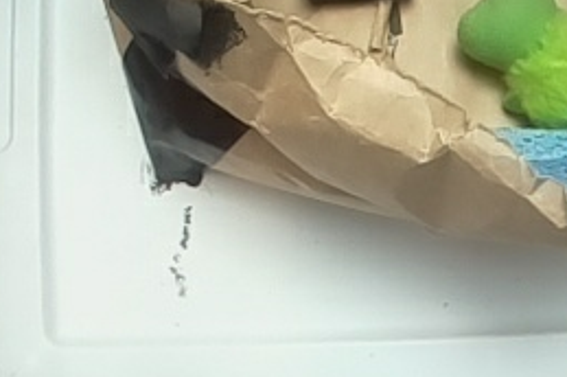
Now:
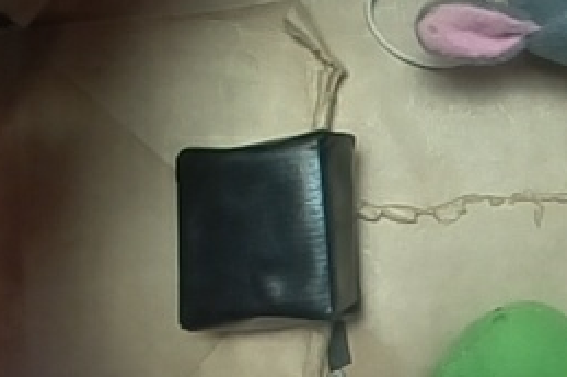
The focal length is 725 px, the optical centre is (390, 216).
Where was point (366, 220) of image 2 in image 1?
out of view
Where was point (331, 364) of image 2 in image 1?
[390, 29]
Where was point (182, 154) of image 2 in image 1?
out of view
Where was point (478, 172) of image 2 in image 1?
out of view
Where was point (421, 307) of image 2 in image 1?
[450, 0]
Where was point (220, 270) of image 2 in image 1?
out of view
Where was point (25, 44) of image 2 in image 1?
out of view
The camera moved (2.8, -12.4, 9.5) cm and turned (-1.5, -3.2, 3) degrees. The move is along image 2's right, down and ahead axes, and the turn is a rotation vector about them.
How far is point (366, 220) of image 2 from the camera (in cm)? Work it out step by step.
Same point in image 1: out of view, so can't triangulate
Estimated depth ≈ 20.1 cm
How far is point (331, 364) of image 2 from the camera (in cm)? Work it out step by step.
Same point in image 1: (390, 29)
Lens distortion: small
With the camera's turn undone = (390, 29) rotated by (1.5, 3.2, -3) degrees = (420, 8)
Shift in y = 8 − 364 = -356 px
Pixels from centre = 8 − 216 = -208 px
Depth = (focal length × move down − pixels from centre × move ahead) / shift = (725 × (-12.4) − (-208) × 9.5) / (-356) = (-8990 − (-1976)) / (-356) = -7014 / (-356) = 19.7 cm
